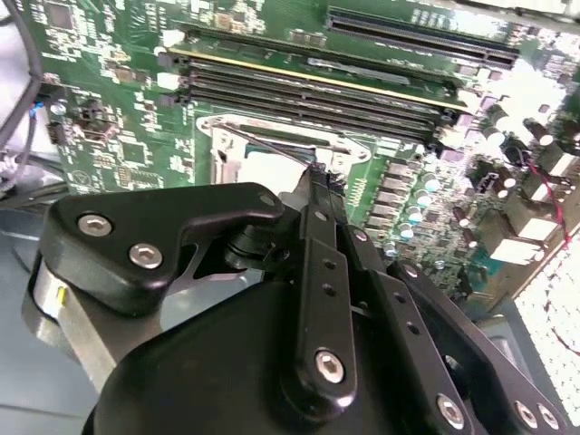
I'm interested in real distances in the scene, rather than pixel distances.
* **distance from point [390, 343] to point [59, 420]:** 0.193 meters.
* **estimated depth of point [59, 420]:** 0.184 meters.
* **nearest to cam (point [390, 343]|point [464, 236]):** Point [390, 343].
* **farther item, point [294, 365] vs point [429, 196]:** Point [429, 196].
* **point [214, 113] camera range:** 0.204 meters.
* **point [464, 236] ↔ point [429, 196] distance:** 0.048 meters.
